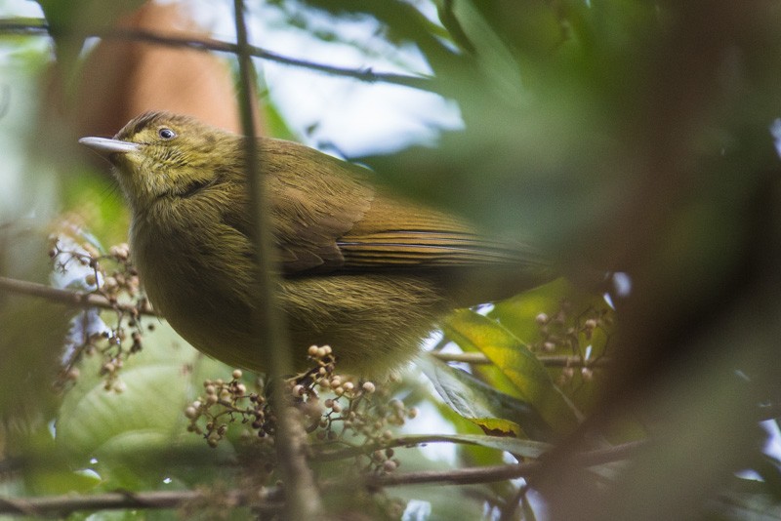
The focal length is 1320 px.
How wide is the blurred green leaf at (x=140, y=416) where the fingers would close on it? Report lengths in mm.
Something like 47 millimetres.
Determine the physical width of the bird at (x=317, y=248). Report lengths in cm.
roughly 6.6 centimetres
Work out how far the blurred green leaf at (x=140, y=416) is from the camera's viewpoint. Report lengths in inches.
About 14.5 inches.
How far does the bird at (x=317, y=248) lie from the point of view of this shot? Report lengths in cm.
Close to 38.9 centimetres.
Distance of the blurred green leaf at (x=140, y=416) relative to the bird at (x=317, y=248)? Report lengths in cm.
About 7.0 centimetres apart.
